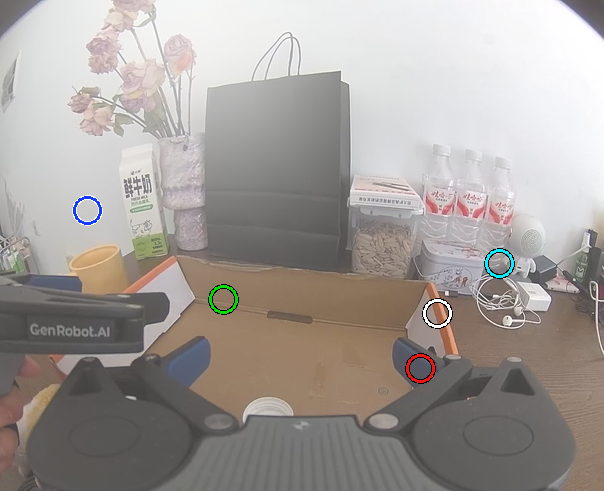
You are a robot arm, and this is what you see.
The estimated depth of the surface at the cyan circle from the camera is 44 cm.
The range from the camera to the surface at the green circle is 37 cm.
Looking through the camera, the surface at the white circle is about 24 cm away.
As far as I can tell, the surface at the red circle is 10 cm from the camera.
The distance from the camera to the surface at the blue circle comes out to 77 cm.
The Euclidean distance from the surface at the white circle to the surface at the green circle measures 27 cm.
